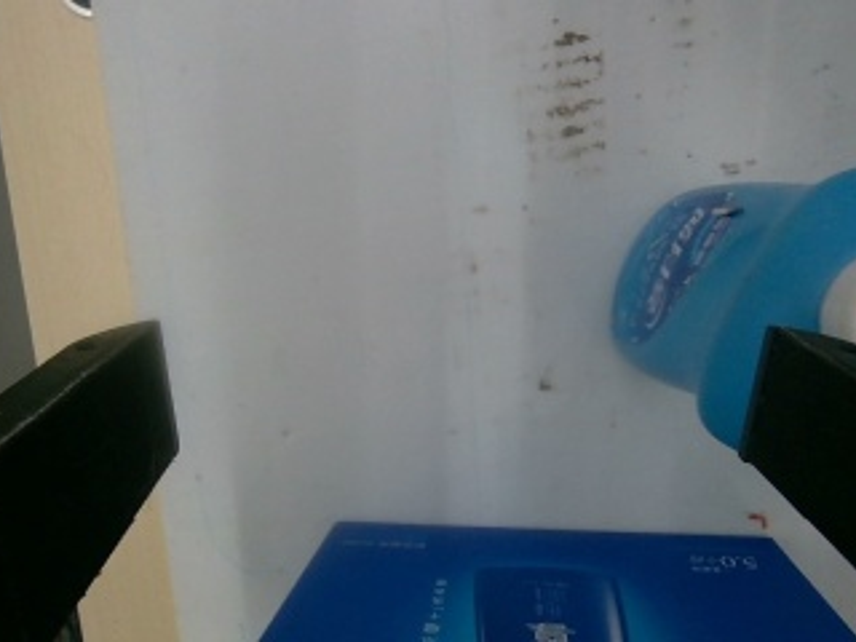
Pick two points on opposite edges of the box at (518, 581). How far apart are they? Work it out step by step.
Real span ≈ 24.4 cm
Endpoints: (298, 581), (806, 581)
Apparent span = 806 - 298 = 508 px
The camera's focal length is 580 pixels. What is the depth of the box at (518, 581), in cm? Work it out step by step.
Depth = focal length × real span / apparent span = 580 × 24.4 / 508 = 27.9 cm
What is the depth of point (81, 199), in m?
0.374
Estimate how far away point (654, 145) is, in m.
0.293
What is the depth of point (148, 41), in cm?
33.1
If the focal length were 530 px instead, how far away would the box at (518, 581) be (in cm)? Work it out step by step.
Depth = focal length × real span / apparent span = 530 × 24.4 / 508 = 25.5 cm
